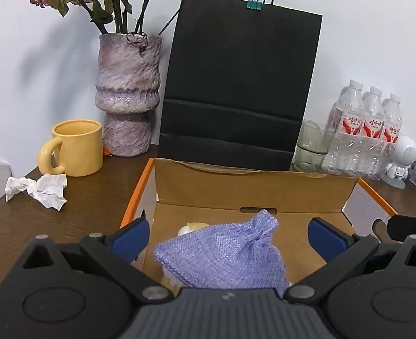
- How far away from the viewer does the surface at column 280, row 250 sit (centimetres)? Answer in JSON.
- {"result_cm": 30.1}
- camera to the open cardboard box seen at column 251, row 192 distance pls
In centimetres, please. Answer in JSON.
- {"result_cm": 35.8}
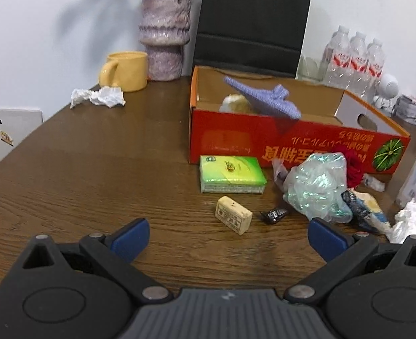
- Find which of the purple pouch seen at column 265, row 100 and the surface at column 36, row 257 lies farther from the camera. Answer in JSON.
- {"result": "purple pouch seen at column 265, row 100"}
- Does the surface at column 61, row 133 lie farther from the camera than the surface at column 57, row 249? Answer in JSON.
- {"result": true}
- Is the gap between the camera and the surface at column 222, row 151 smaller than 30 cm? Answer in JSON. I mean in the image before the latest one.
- {"result": false}
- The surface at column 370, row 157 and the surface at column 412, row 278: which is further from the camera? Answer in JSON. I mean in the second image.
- {"result": "surface at column 370, row 157"}
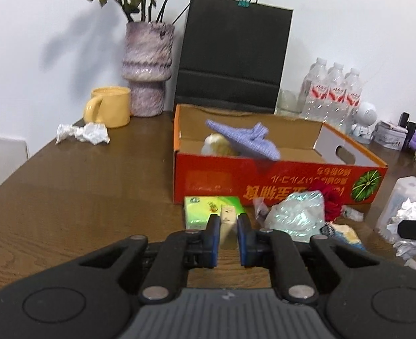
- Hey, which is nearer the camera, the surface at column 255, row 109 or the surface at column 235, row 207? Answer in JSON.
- {"result": "surface at column 235, row 207"}
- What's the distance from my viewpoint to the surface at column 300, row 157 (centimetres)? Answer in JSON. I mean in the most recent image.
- {"result_cm": 49.9}
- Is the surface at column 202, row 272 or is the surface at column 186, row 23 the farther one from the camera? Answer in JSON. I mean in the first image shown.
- {"result": "surface at column 186, row 23"}
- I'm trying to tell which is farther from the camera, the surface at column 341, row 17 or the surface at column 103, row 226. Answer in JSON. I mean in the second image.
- {"result": "surface at column 341, row 17"}
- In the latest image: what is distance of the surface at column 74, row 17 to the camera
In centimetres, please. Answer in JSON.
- {"result_cm": 57.8}
